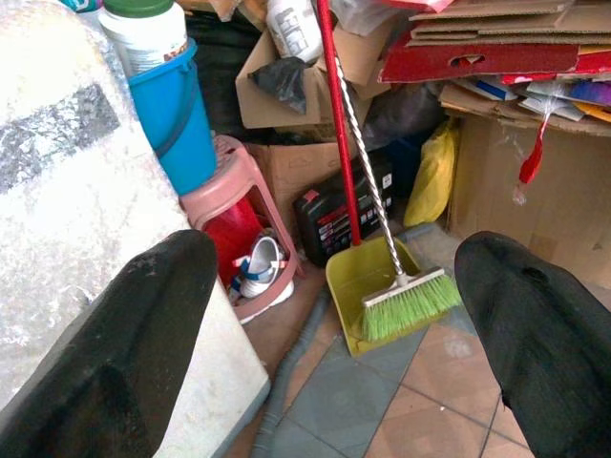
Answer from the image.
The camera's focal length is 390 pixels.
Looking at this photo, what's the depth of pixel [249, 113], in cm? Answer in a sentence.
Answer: Pixel [249, 113] lies at roughly 93.4cm from the camera.
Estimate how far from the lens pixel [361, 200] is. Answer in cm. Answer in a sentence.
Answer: Pixel [361, 200] sits 104.8cm from the camera.
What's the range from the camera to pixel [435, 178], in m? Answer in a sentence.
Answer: In camera coordinates, pixel [435, 178] has a depth of 0.979m.
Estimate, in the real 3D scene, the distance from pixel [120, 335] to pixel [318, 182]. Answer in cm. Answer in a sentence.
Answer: distance from pixel [120, 335] to pixel [318, 182] is roughly 99.5cm
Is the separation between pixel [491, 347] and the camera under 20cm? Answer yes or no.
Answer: yes
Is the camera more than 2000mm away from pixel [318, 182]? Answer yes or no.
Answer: no
